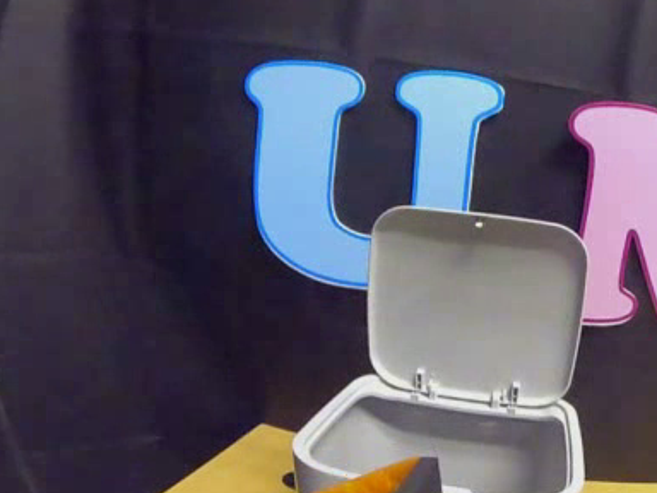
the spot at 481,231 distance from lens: 45cm
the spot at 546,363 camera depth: 46cm
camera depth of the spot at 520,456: 50cm
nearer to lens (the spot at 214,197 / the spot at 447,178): The spot at 447,178
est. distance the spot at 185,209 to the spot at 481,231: 50cm
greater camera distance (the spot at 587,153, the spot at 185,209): The spot at 185,209
